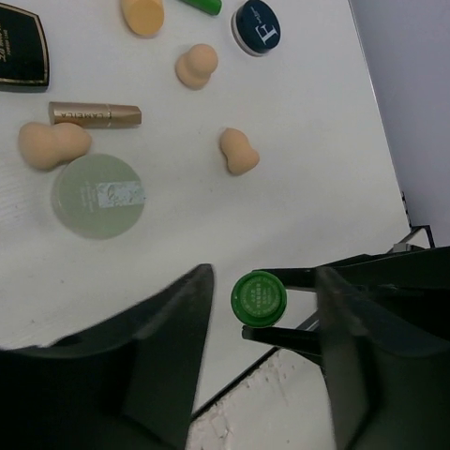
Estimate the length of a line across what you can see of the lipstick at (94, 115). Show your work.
Real size ~ 2.1 cm
Endpoints: (94, 128), (95, 104)
Apparent size = sqrt((95 - 94)**2 + (128 - 104)**2) = 24 px
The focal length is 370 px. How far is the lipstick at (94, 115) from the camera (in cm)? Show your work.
Depth = focal length * real size / apparent size = 370 * 2.1 / 24 = 32.4 cm
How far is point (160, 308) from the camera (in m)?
0.095
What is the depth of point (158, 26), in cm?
38.0
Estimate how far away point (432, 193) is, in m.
0.728
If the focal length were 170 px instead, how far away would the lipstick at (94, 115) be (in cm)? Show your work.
Depth = focal length * real size / apparent size = 170 * 2.1 / 24 = 14.9 cm
